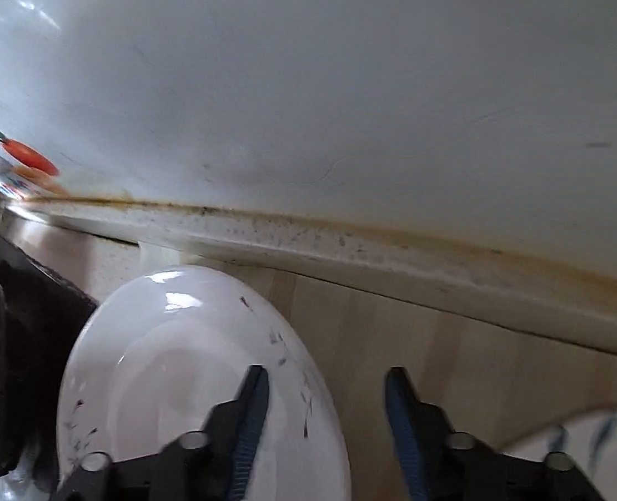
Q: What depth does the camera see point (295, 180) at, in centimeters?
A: About 10.5 cm.
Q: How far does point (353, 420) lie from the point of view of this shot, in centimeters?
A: About 14.4 cm.
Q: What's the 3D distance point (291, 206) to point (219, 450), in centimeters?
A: About 8.7 cm.
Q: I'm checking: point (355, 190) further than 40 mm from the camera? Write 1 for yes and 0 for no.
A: 1
